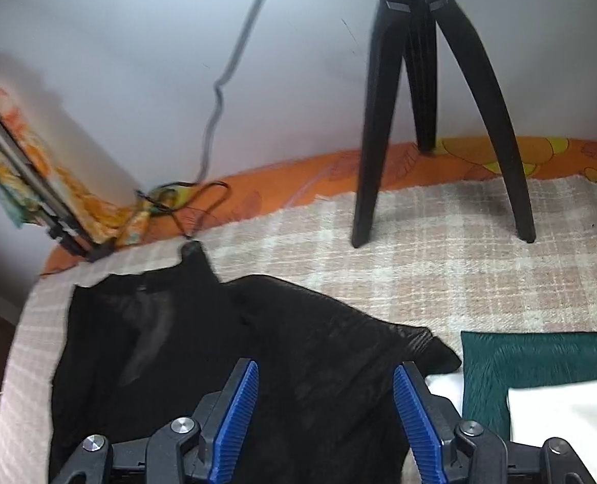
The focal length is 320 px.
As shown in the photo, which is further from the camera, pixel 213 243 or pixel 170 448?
pixel 213 243

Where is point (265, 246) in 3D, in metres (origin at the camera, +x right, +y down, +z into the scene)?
(-0.025, 0.003, 0.245)

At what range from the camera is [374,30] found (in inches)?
4.83

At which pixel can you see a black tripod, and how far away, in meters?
(426, 97), 0.190 meters

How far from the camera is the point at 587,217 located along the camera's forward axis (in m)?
0.150

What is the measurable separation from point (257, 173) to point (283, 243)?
0.107m

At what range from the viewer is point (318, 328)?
17.1 cm

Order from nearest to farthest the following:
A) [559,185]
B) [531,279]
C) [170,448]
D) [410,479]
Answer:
[170,448] < [410,479] < [531,279] < [559,185]

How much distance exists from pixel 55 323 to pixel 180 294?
28.3 centimetres

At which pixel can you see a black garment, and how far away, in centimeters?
(203, 346), 19.0 centimeters

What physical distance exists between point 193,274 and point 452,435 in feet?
0.687

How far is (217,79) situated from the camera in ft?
0.792

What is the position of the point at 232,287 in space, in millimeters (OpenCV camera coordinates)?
(-46, 31, 212)

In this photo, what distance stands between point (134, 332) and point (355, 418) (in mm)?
210

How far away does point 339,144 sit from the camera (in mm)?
280

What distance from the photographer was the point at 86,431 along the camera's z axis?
19.5 cm

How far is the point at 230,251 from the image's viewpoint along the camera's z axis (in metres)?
0.259

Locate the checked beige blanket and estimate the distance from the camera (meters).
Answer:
(472, 256), 0.174 meters

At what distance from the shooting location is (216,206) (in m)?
0.306

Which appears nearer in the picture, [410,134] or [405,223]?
[405,223]
